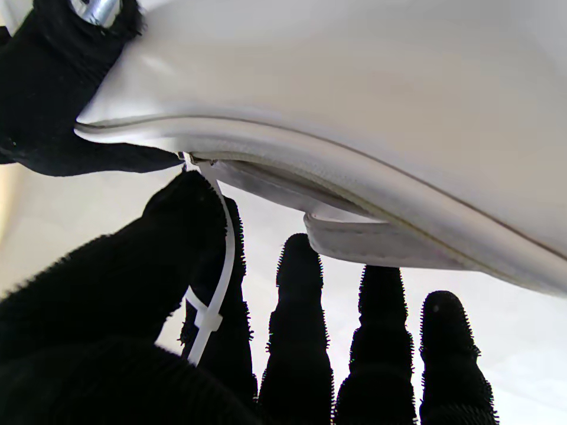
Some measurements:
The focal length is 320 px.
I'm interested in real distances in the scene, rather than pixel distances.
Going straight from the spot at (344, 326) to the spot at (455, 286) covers 16.6 centimetres.
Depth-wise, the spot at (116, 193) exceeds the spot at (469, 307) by 23.6 centimetres.
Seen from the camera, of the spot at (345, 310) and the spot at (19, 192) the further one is the spot at (19, 192).
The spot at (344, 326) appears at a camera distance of 47.2 centimetres.
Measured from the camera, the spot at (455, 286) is 41.4 centimetres away.
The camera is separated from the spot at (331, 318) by 47.9 centimetres.
